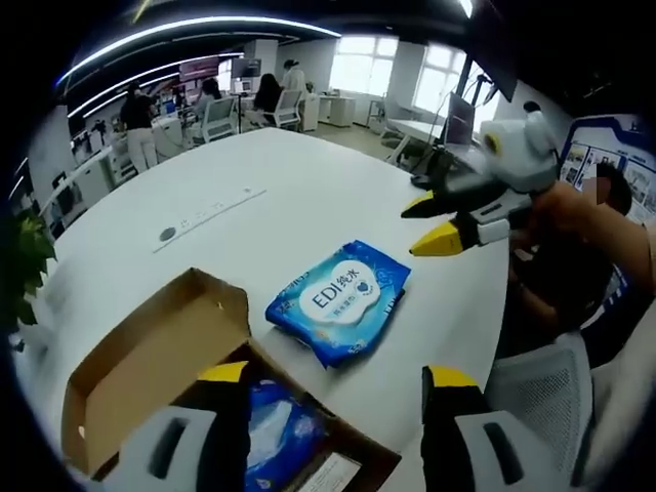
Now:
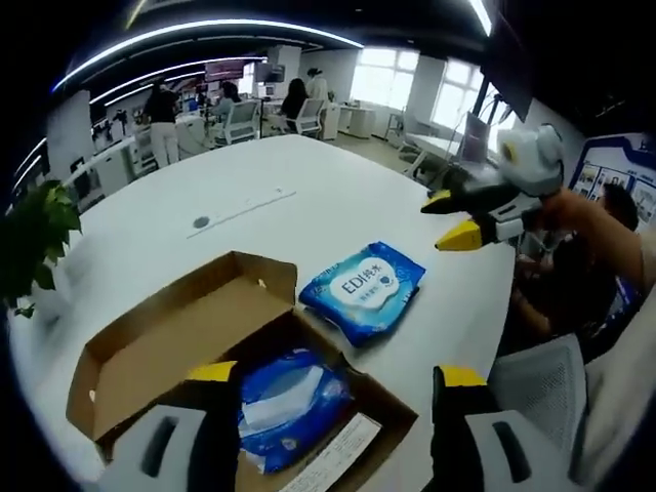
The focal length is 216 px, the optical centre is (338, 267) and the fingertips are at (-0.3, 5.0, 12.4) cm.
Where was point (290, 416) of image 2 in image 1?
[260, 458]
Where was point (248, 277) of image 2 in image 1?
[209, 296]
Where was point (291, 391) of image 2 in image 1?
[259, 429]
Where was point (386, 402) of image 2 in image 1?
[363, 444]
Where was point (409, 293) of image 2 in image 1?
[392, 301]
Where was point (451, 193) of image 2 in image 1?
[433, 193]
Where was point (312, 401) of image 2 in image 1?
[280, 442]
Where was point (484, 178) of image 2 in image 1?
[469, 167]
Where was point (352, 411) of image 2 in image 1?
[326, 451]
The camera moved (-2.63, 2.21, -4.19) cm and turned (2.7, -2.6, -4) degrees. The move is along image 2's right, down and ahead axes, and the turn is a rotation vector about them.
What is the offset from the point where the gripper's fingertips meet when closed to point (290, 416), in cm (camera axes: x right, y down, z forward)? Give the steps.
Match in image 1: (260, 458)
Lens distortion: too large to triangulate
Depth ≈ 14.7 cm
Right of the camera ≈ -4.0 cm
Down from the camera ≈ 12.6 cm
Offset = (right, down, depth) - fingertips = (-4.0, 12.6, 14.7) - (-0.3, 5.0, 12.4) = (-3.7, 7.6, 2.3) cm
Between the fingers? no
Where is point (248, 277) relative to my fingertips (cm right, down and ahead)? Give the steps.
Match in image 1: (209, 296)
Lens distortion: too large to triangulate
Depth ≈ 27.6 cm
Right of the camera ≈ -12.2 cm
Down from the camera ≈ 1.4 cm
Offset = (right, down, depth) - fingertips = (-12.2, 1.4, 27.6) - (-0.3, 5.0, 12.4) = (-11.9, -3.6, 15.2) cm
Between the fingers? no
